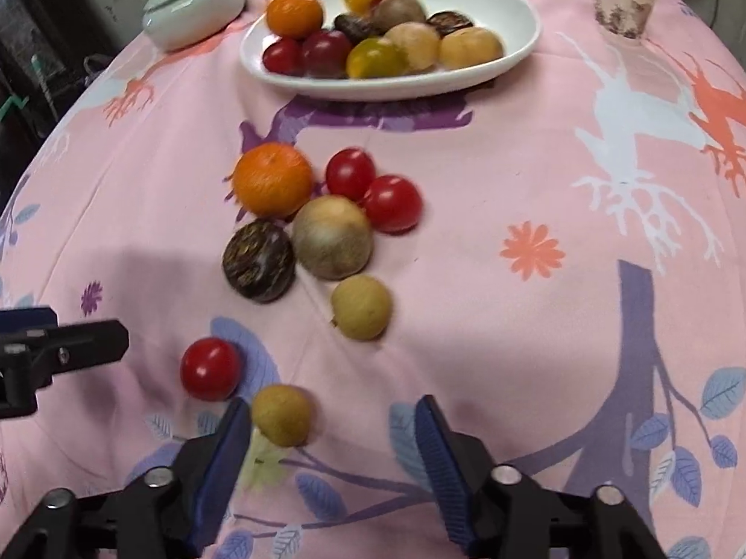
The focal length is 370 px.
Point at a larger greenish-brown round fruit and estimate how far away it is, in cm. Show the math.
Position in the image: (330, 228)
Opposite edges: (295, 253), (368, 221)
Size in the image = √((368 − 295)² + (253 − 221)²) = 80 px
Physical size ≈ 3.7 cm
Depth = focal length × physical size / size in the image = 370 × 3.7 / 80 = 17.1 cm
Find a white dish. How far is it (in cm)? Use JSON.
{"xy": [521, 26], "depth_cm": 20.7}
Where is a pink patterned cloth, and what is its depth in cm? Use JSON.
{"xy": [605, 283], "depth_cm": 15.0}
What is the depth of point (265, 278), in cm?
17.8
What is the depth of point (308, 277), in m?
0.19
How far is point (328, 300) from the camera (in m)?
0.18
